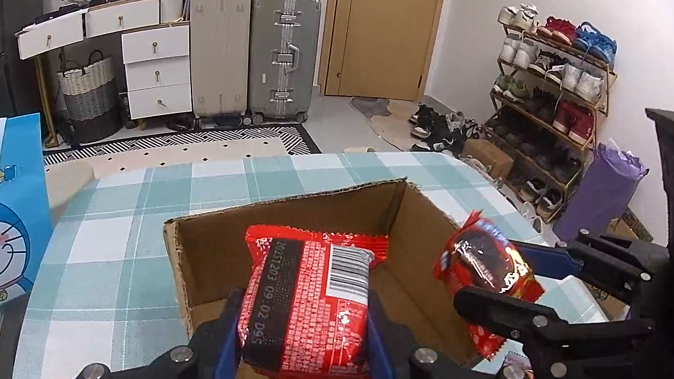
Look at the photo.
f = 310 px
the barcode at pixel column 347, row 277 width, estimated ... 0.016 m
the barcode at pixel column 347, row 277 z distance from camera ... 0.117 m
